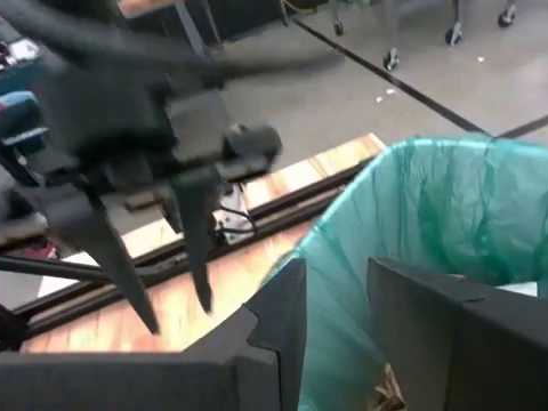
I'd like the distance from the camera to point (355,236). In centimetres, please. 26.6 cm
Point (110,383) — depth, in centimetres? 3.8 cm
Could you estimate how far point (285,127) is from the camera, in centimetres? 263.4 cm
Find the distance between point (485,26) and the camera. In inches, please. 115.6 in
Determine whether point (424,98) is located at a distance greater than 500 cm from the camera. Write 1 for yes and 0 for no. 0
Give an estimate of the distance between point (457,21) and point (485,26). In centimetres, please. 31.6 cm
